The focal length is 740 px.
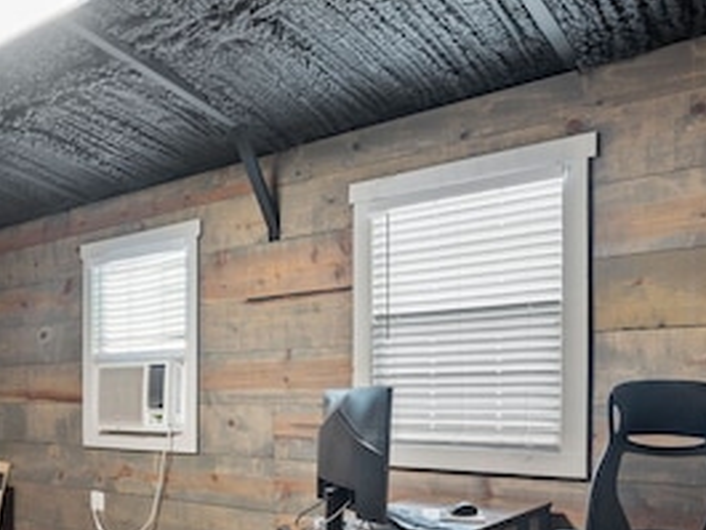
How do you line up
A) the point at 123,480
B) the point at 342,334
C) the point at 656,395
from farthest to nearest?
the point at 123,480 → the point at 342,334 → the point at 656,395

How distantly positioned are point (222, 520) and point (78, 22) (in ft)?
8.45

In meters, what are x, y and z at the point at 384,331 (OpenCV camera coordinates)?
(0.12, 0.32, 3.52)

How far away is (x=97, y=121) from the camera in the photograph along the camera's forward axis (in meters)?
3.64

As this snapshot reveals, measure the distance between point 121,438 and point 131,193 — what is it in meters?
1.54

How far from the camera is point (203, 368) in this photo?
409 cm

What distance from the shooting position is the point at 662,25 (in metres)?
3.02

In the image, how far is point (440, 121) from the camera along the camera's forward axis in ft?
11.7

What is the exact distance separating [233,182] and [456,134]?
1270 mm

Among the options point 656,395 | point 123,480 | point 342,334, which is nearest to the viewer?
point 656,395

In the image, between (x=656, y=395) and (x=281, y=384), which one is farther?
(x=281, y=384)

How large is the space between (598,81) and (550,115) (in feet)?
0.65

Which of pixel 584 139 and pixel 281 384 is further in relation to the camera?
pixel 281 384

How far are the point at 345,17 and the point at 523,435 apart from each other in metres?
1.76

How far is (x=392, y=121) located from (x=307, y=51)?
0.71 metres

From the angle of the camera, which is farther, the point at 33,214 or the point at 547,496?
the point at 33,214

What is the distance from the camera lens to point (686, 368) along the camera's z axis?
2.91 meters

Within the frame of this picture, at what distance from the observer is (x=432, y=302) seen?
343cm

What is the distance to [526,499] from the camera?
3092mm

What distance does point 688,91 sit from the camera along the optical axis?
309 cm

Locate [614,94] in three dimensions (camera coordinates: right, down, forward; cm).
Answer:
(94, -61, 321)

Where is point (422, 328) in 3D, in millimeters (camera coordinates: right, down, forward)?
(282, 304, 3441)

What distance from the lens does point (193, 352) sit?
13.6 ft
